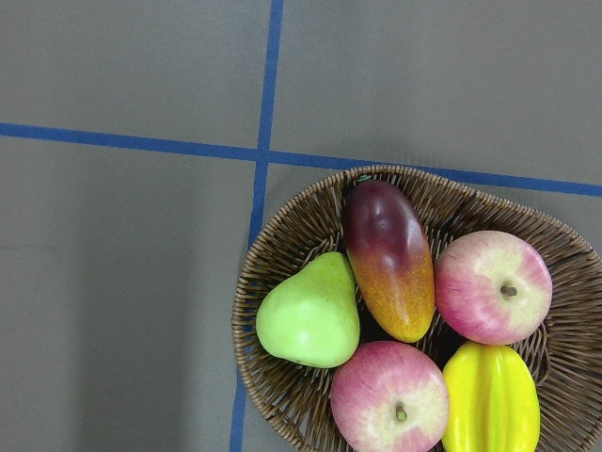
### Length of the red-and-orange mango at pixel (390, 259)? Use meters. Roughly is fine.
0.12 meters

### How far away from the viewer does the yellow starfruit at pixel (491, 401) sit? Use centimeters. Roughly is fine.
31 centimeters

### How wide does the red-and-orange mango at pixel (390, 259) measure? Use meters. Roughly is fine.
0.06 meters

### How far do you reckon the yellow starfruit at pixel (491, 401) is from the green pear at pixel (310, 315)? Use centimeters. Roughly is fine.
15 centimeters

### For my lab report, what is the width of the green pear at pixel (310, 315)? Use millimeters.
71 millimeters

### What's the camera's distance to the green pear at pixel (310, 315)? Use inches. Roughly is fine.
12 inches

